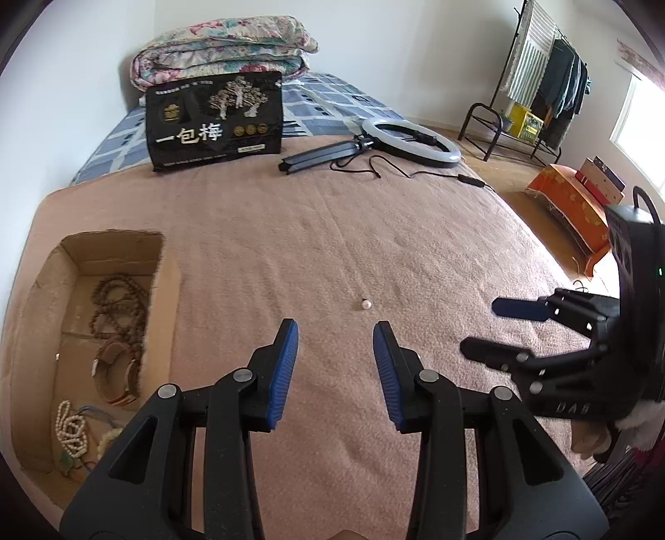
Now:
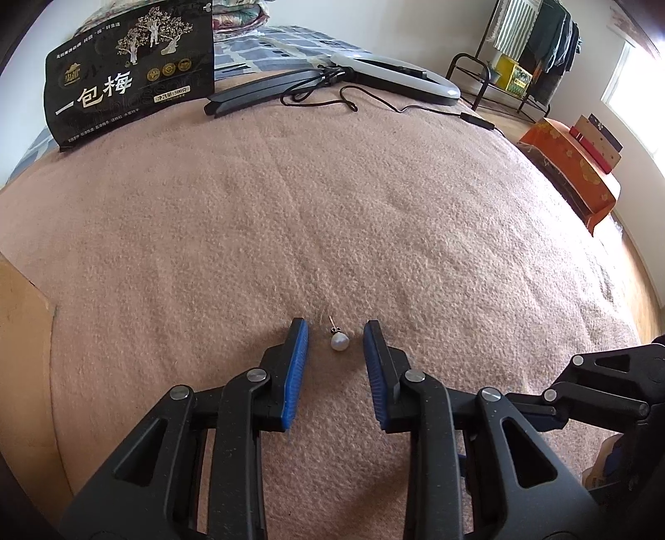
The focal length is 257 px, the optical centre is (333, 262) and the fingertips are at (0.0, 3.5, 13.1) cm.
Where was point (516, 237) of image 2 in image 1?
[477, 265]
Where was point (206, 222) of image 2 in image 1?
[295, 243]
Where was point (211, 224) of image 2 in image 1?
[298, 244]
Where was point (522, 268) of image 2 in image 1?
[478, 284]
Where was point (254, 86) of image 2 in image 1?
[312, 154]
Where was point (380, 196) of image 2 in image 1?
[390, 238]
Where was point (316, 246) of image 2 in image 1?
[354, 261]
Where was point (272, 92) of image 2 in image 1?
[324, 159]
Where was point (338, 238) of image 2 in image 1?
[366, 258]
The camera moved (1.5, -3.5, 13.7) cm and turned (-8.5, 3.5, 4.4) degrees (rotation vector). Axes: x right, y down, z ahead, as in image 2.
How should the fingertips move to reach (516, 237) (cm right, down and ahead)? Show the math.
Same point in image 1: (477, 265)
Lens distortion: too large to triangulate
Depth ≈ 18.6 cm
Right of the camera ≈ 16.4 cm
Down from the camera ≈ -2.2 cm
From the fingertips = (right, down, depth) - fingertips = (16.4, -2.2, 18.6) - (0.0, 3.5, 13.1) = (16.4, -5.7, 5.5) cm
Between the fingers? no
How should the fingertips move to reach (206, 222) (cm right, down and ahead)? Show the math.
Same point in image 1: (295, 243)
Lens distortion: too large to triangulate
Depth ≈ 14.5 cm
Right of the camera ≈ -7.9 cm
Down from the camera ≈ -2.5 cm
From the fingertips = (right, down, depth) - fingertips = (-7.9, -2.5, 14.5) - (0.0, 3.5, 13.1) = (-7.9, -6.0, 1.4) cm
Between the fingers? no
